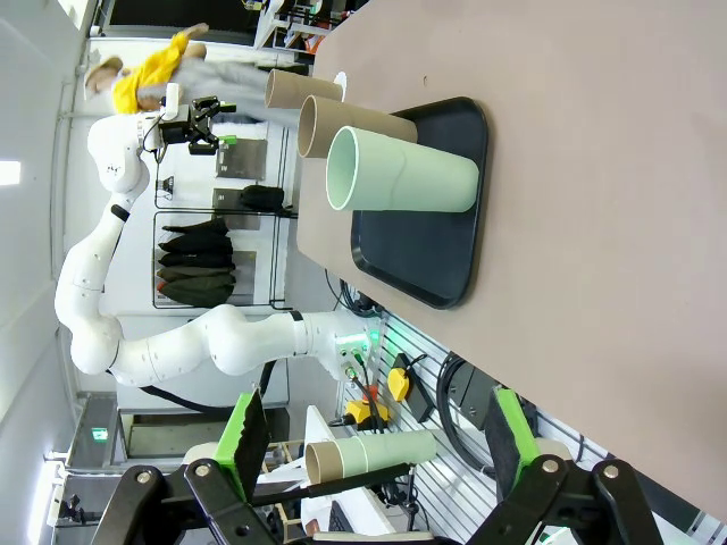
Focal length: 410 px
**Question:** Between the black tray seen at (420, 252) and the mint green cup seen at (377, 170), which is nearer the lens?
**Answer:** The mint green cup

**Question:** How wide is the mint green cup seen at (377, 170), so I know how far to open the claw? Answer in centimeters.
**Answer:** 7.2 cm

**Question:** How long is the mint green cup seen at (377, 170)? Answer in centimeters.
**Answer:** 17.1 cm

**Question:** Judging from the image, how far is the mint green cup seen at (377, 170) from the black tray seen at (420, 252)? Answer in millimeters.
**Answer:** 206 mm

